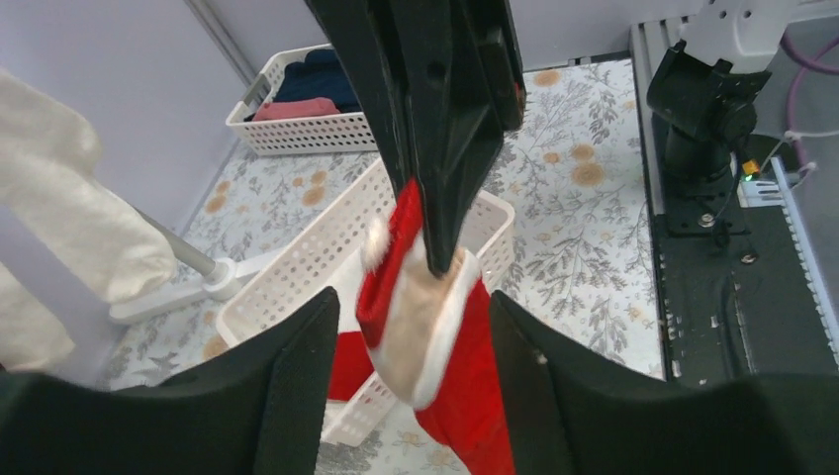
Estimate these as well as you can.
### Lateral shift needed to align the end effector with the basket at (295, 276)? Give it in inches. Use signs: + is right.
-6.1

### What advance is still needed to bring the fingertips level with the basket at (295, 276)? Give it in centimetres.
22.4

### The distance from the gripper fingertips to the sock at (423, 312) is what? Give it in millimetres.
16

